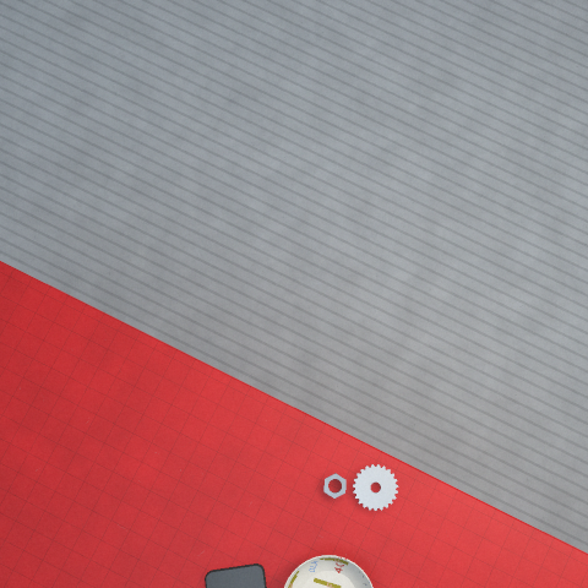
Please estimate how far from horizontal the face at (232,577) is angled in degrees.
0
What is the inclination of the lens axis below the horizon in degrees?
80
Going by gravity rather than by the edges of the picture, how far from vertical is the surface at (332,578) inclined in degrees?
90
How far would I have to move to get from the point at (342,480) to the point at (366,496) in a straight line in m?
0.03
